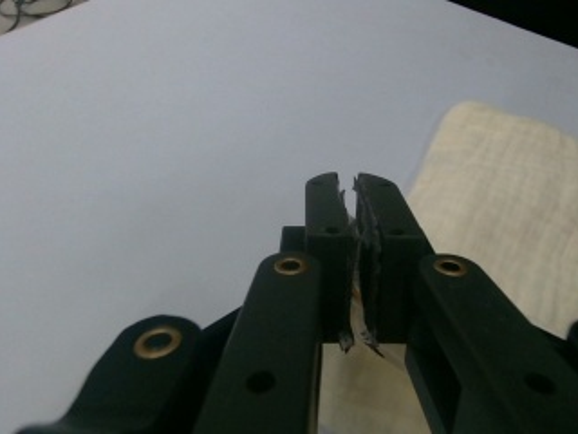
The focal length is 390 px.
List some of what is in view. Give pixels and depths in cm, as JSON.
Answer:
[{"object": "cream cloth", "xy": [562, 225], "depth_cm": 18.4}]

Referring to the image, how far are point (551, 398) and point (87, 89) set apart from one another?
27.5 cm

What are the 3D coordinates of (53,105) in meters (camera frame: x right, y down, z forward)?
(-0.137, -0.065, 0.241)

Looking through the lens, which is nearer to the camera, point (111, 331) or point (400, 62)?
point (111, 331)

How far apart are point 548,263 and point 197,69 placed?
0.760 feet

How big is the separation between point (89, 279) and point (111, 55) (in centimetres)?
16.8

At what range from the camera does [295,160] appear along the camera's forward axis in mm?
213

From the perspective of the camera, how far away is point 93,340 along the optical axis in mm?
159

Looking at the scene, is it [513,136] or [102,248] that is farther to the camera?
[513,136]

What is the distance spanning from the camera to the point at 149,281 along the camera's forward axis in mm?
173

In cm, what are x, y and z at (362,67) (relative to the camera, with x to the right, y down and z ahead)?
(5.0, -10.1, 26.1)

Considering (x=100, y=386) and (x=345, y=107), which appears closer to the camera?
(x=100, y=386)

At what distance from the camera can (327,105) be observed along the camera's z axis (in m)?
0.24

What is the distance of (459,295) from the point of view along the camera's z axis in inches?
2.57

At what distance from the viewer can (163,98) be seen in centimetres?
24.4

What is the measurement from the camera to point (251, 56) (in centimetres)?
26.8

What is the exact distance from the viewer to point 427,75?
25.6cm

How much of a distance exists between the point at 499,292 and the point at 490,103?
213 millimetres
